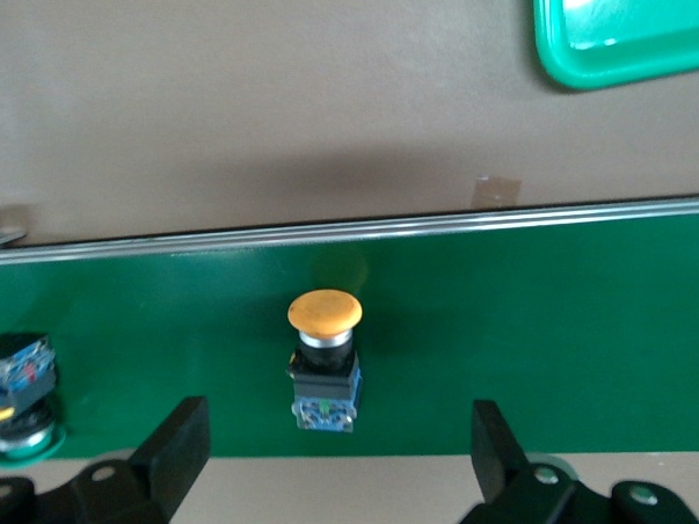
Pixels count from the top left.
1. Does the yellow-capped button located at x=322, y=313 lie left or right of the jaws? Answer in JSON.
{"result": "left"}
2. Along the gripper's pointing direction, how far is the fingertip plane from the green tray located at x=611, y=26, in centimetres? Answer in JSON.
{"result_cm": 11.3}
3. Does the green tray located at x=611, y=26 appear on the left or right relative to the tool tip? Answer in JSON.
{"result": "right"}
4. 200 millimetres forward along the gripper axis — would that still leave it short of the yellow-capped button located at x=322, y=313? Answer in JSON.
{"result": false}
